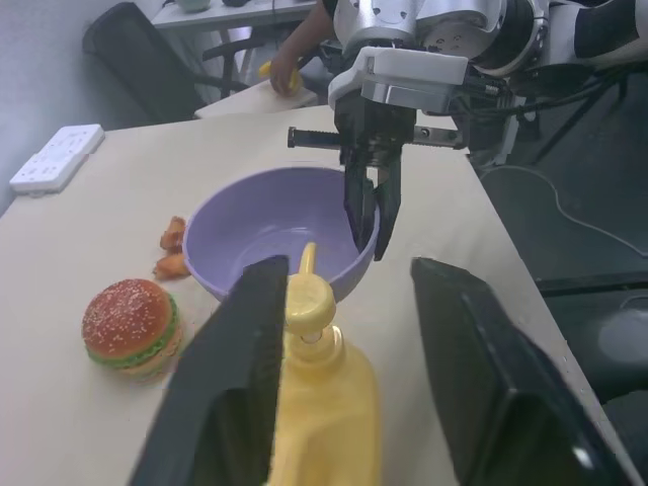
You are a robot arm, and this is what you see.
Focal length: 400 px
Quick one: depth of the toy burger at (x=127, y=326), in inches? 14.5 inches
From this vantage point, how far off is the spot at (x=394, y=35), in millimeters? 255 millimeters
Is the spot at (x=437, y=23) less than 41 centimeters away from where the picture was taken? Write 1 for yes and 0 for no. 1
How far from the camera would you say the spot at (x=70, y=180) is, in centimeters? 69.7 centimeters
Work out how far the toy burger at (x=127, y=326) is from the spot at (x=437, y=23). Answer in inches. 14.2 inches
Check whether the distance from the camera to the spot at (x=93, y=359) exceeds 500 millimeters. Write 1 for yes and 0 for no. 0
